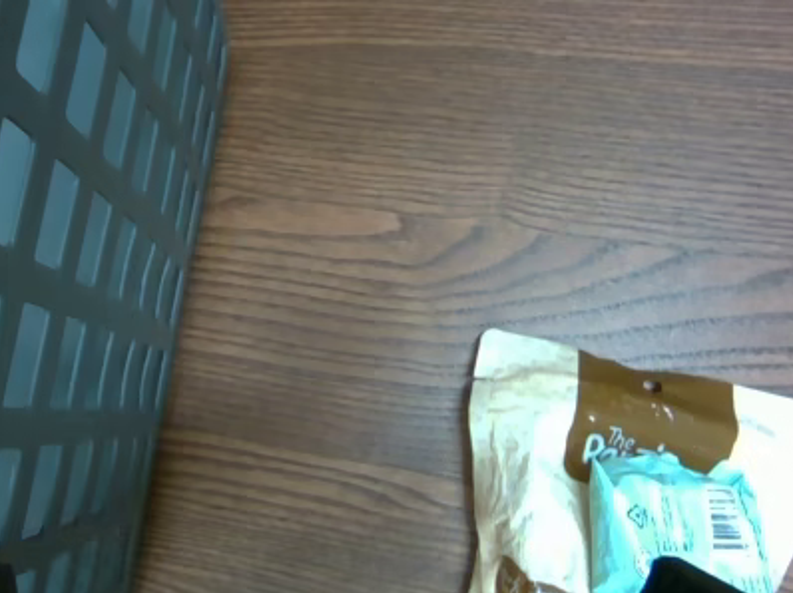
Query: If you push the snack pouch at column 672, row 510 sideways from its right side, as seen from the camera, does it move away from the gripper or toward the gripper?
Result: toward the gripper
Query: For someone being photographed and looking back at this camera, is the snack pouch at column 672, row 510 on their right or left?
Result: left
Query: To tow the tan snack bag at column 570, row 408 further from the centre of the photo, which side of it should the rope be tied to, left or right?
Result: right
